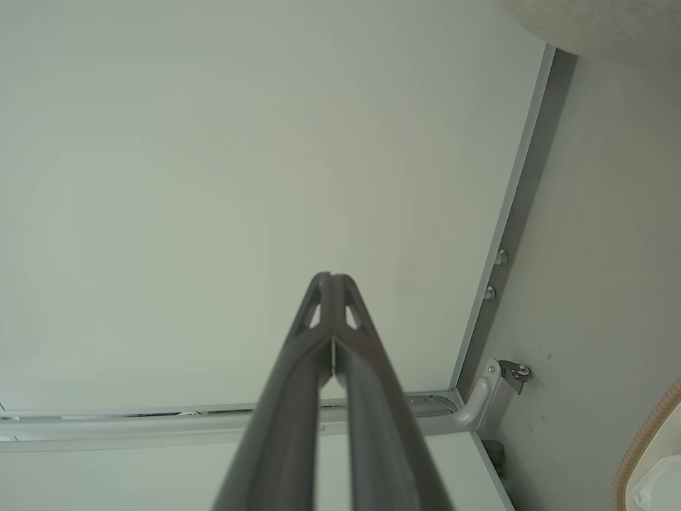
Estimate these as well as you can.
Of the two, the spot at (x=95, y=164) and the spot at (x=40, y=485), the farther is the spot at (x=40, y=485).
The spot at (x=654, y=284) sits 50.2 cm from the camera.
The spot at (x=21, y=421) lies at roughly 79.6 cm from the camera.
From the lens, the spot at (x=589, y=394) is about 61.4 cm away.
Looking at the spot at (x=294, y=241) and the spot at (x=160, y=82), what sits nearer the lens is the spot at (x=160, y=82).
